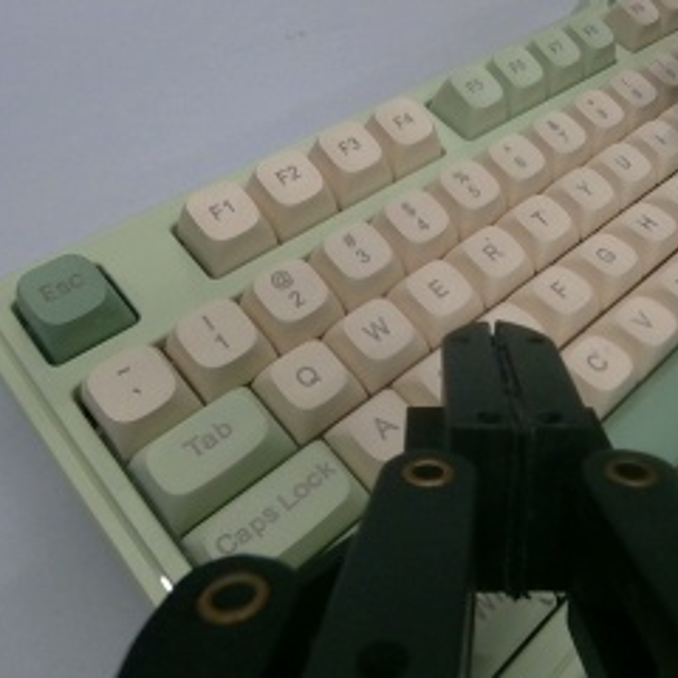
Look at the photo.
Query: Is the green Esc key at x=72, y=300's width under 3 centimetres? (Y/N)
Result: Y
